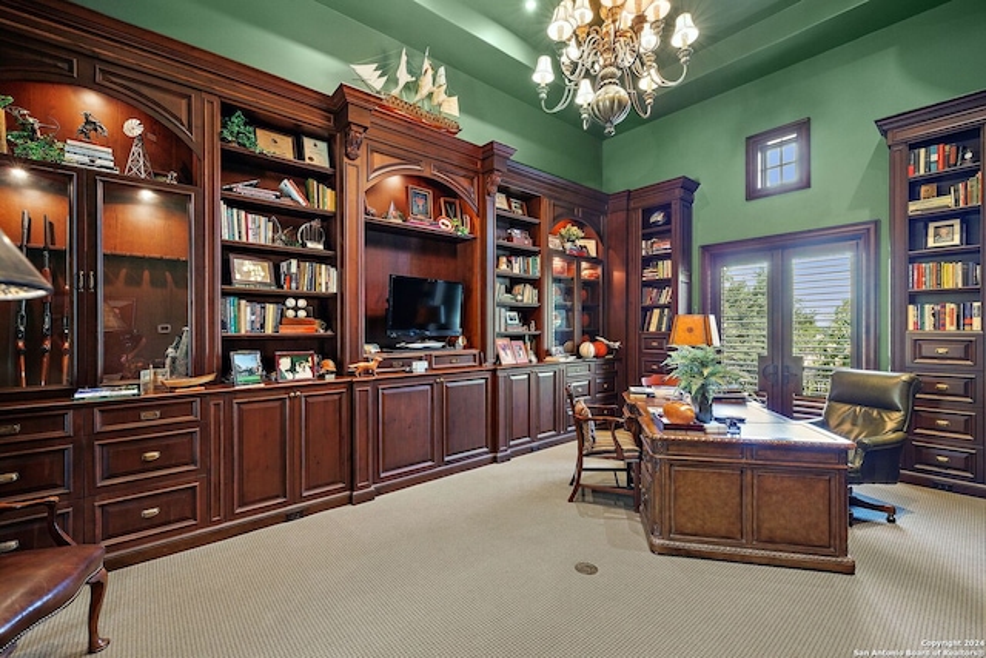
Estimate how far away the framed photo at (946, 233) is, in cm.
390.3
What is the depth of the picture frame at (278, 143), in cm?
350.4
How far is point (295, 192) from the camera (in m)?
3.498
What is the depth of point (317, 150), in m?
3.655
